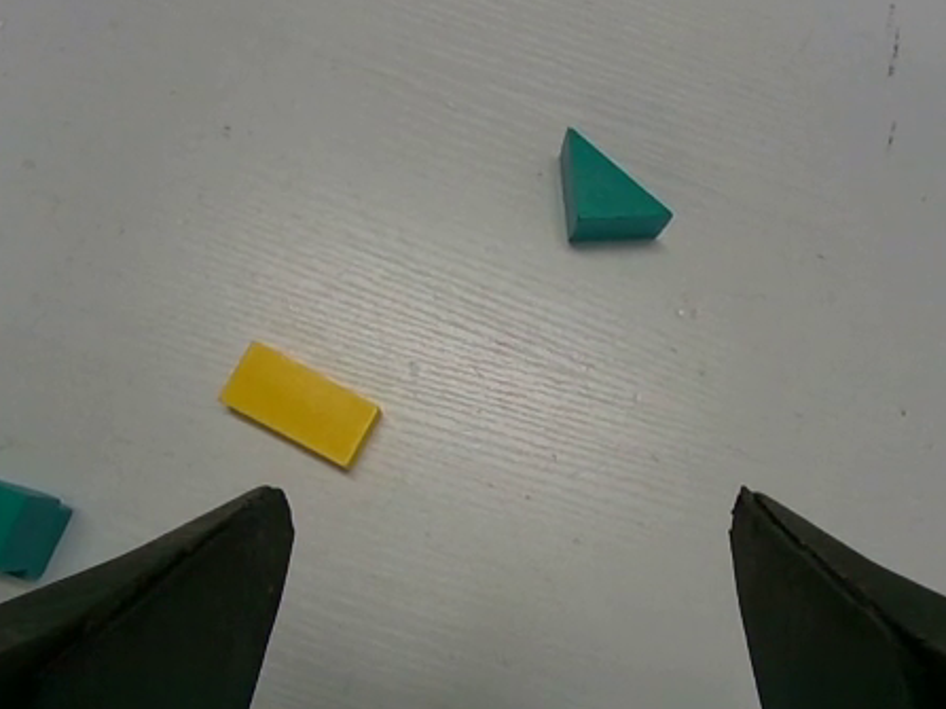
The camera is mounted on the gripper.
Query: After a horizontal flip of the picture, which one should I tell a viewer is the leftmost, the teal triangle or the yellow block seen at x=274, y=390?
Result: the teal triangle
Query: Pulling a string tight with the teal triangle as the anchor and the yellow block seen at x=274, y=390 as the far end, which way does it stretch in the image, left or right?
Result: left
